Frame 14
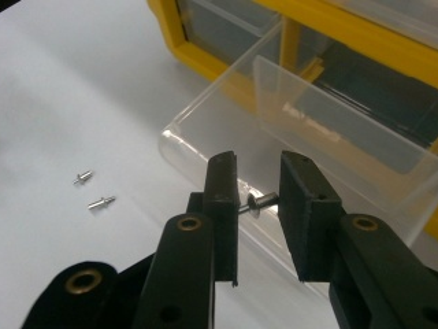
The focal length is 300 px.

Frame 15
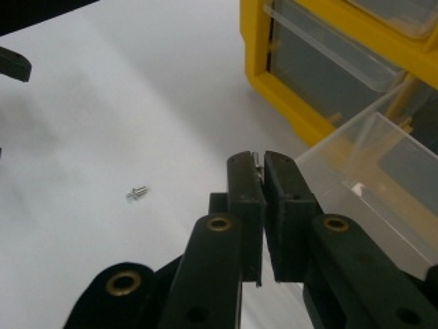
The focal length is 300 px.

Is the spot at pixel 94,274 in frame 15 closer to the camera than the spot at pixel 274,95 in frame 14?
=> no
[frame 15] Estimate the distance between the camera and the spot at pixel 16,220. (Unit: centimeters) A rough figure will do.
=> 24 centimeters
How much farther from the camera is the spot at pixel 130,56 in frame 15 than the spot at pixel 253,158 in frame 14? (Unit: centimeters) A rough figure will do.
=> 9 centimeters
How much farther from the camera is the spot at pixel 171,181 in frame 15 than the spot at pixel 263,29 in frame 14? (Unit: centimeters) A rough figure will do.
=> 7 centimeters
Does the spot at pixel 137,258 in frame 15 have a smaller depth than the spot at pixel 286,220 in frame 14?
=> no
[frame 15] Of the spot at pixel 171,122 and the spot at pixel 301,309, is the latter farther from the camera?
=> no
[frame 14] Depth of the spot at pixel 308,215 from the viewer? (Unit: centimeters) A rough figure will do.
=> 8 centimeters
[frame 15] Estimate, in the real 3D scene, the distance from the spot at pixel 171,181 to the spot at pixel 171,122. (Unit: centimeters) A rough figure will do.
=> 6 centimeters
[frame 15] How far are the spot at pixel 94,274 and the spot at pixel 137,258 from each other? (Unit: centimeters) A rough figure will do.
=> 3 centimeters
